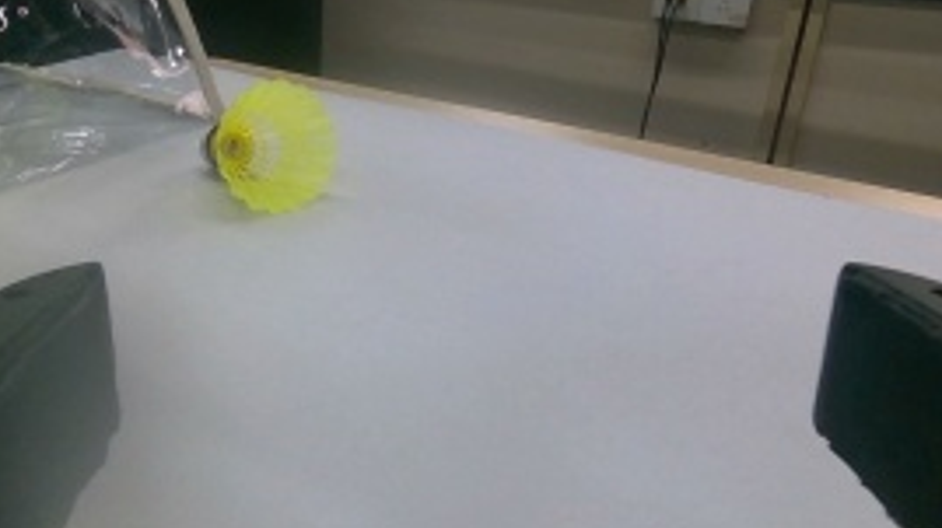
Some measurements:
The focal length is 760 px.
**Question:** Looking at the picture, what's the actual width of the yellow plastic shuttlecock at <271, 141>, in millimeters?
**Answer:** About 60 millimeters.

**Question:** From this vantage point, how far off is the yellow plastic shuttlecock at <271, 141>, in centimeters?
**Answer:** Depth: 38.6 centimeters.

